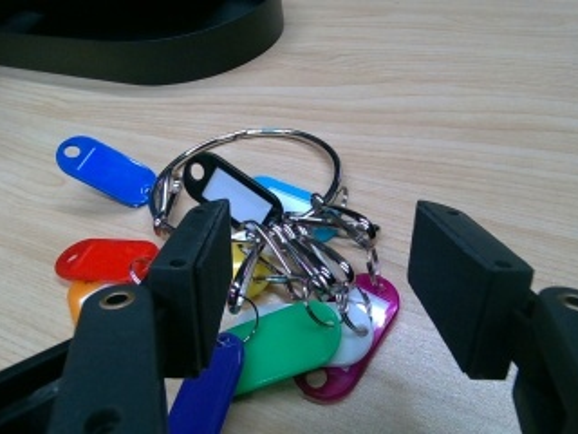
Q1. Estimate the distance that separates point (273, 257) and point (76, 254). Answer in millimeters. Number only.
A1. 83

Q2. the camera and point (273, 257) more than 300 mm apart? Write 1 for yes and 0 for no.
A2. 0

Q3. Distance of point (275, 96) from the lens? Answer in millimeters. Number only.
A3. 236

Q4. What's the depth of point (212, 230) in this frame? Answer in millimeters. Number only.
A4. 89

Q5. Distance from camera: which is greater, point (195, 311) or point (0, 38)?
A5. point (0, 38)

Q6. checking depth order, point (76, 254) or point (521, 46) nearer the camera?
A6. point (76, 254)

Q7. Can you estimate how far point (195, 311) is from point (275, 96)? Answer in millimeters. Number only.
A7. 186

